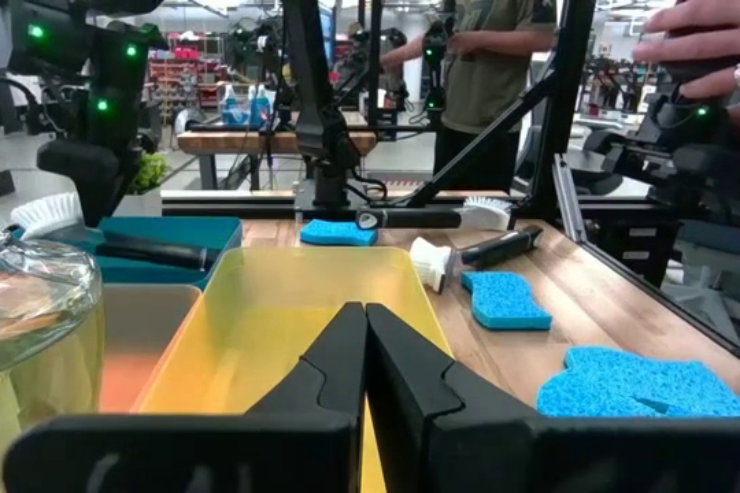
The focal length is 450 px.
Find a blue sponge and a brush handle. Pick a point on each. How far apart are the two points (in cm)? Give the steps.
Blue sponge: pixel (614, 384), depth ≈ 35.3 cm
Brush handle: pixel (373, 218), depth ≈ 72.6 cm
Offset in the image plane ≈ 22.4 cm
Depth offset = 72.6 - 35.3 = 37.3 cm
Distance = √(offset in the image plane² + depth offset²) = √(22.4² + 37.3²) = 43.5 cm
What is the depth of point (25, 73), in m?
0.402
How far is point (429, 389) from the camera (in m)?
0.065
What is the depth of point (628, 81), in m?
3.432
